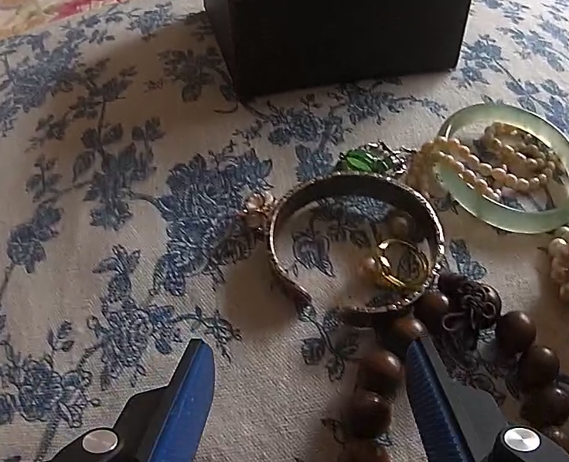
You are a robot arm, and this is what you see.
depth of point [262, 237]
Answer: 17.5cm or so.
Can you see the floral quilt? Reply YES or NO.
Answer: YES
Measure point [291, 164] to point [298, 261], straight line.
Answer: Straight line: 5.0cm.
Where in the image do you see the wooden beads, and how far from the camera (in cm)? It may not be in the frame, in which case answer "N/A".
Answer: [378, 427], 12.2cm
